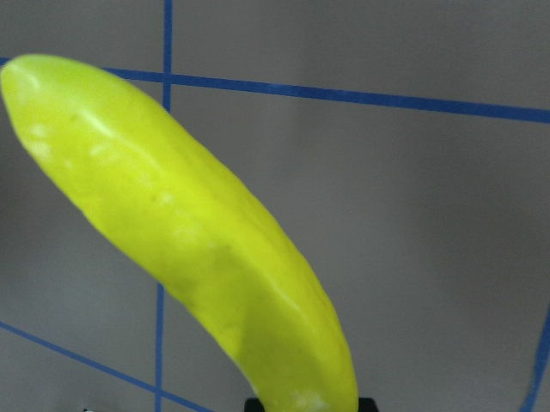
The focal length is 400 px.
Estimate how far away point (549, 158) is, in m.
0.31
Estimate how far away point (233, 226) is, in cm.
10.9
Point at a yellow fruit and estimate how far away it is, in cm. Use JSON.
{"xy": [151, 189], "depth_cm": 10.3}
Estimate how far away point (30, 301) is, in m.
0.59
